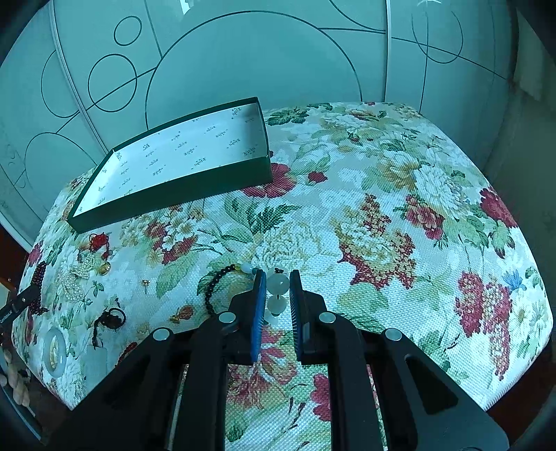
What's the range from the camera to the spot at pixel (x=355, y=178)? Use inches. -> 8.7 in
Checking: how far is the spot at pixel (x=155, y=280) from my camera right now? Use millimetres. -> 173 mm
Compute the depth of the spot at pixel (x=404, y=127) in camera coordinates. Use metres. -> 0.285 m
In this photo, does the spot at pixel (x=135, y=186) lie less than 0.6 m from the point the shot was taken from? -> Yes
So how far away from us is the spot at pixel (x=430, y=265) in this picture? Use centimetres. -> 14.6 cm
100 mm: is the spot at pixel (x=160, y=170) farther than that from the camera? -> Yes
